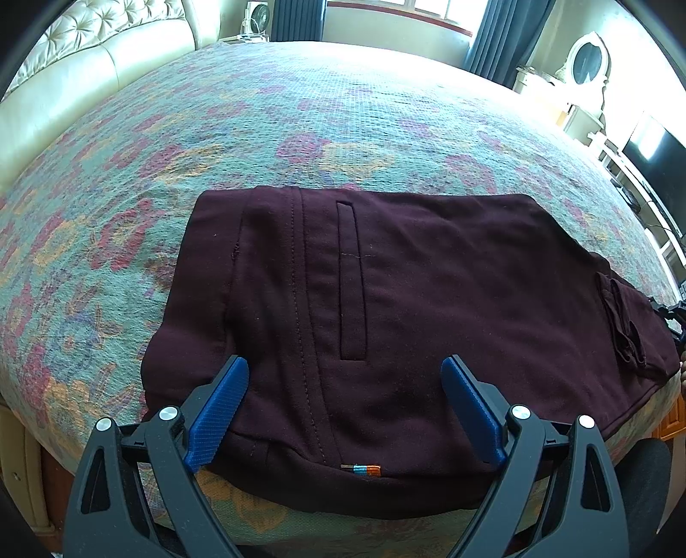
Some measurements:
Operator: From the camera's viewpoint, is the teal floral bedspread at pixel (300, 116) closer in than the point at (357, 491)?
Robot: no
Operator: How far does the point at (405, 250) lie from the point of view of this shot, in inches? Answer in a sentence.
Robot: The point at (405, 250) appears at a camera distance of 6.2 inches.
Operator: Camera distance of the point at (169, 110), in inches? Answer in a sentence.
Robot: The scene depth at the point at (169, 110) is 12.6 inches.
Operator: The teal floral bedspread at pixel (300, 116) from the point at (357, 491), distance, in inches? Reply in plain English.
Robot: Straight-line distance, the teal floral bedspread at pixel (300, 116) to the point at (357, 491): 15.0 inches.
